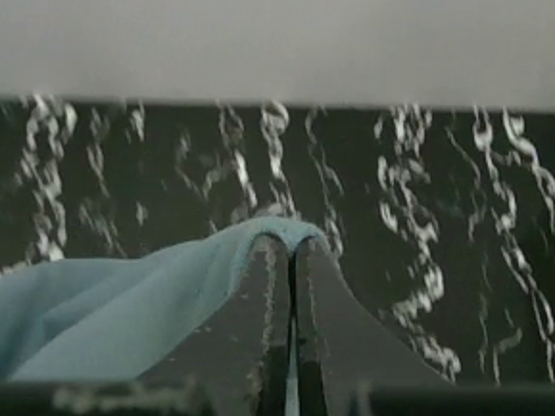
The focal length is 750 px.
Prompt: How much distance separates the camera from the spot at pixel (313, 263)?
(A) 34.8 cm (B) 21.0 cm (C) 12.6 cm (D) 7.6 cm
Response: (C)

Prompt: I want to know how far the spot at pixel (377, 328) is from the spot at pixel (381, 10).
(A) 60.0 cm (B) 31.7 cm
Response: (A)

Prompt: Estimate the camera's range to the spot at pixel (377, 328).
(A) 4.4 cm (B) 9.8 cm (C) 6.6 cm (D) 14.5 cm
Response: (B)

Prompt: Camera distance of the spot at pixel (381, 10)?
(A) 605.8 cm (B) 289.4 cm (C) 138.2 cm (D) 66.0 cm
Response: (D)

